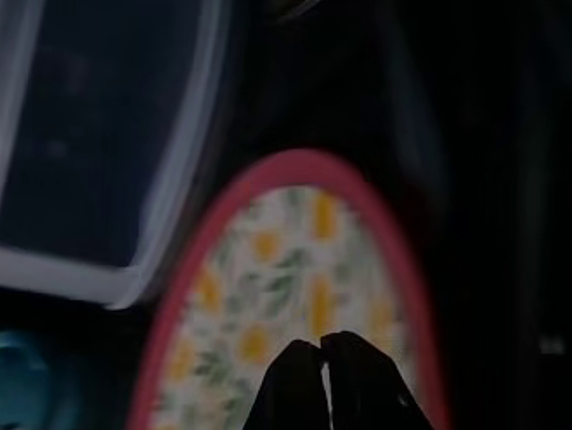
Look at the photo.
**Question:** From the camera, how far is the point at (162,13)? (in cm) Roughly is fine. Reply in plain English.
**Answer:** The estimated depth of the point at (162,13) from the camera is 37 centimetres.

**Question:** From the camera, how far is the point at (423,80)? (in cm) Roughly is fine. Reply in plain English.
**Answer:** The estimated depth of the point at (423,80) from the camera is 18 centimetres.

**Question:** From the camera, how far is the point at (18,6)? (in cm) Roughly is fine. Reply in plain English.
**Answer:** The estimated depth of the point at (18,6) from the camera is 30 centimetres.

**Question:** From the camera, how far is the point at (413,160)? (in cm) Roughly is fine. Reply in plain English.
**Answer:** The estimated depth of the point at (413,160) from the camera is 18 centimetres.

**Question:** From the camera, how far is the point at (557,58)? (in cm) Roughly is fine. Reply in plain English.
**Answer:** The estimated depth of the point at (557,58) from the camera is 14 centimetres.

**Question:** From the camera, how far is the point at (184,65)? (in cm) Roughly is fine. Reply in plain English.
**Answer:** The estimated depth of the point at (184,65) from the camera is 36 centimetres.

